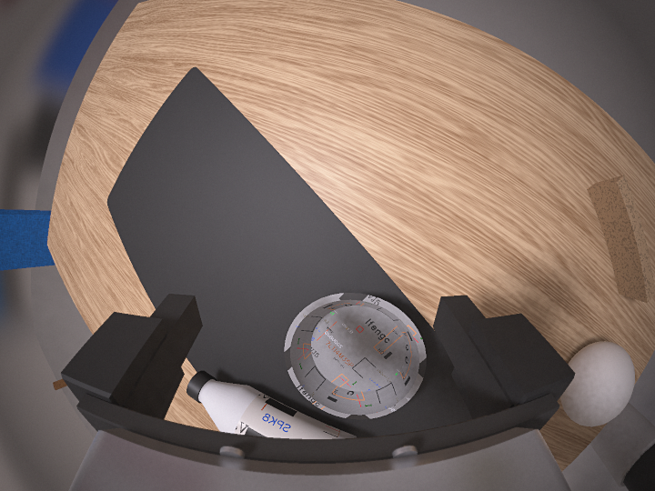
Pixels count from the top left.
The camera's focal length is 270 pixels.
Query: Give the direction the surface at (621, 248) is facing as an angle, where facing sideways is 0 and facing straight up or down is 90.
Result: 0°
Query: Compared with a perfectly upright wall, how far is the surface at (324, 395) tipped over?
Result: 23°
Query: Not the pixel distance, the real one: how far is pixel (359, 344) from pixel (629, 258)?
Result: 0.22 meters
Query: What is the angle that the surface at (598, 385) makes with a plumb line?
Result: 40°
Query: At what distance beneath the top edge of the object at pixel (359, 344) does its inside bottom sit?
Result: 0.02 meters
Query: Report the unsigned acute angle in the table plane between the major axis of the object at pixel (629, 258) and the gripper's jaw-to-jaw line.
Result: 61°
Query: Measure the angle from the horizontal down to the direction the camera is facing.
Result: 74°
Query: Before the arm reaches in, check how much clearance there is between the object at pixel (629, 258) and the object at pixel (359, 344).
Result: 0.17 meters
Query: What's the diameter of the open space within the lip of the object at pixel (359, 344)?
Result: 0.09 meters
